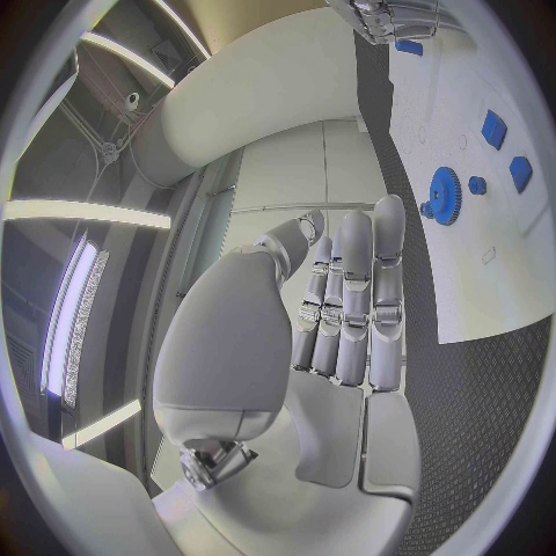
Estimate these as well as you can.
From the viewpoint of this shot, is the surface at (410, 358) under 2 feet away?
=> yes
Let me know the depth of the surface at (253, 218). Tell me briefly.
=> About 4.0 feet from the camera.
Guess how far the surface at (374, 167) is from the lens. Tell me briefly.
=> It's roughly 3.3 feet from the lens.
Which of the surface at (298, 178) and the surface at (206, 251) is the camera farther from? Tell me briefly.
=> The surface at (206, 251) sits farther back.
